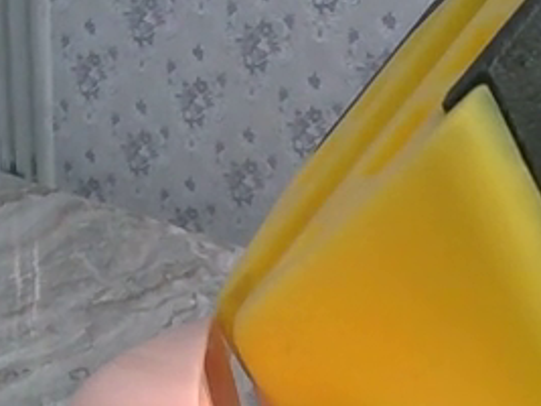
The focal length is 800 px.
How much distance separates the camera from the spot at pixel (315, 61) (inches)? Somewhere near 27.9 in.
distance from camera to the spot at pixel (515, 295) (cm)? About 5.9 cm from the camera.
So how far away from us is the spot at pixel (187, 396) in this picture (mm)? 69 mm, roughly.
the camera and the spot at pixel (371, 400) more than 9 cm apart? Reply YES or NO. NO.
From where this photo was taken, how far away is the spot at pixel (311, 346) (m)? Around 0.069 m.
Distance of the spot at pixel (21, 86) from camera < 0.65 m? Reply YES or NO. NO.
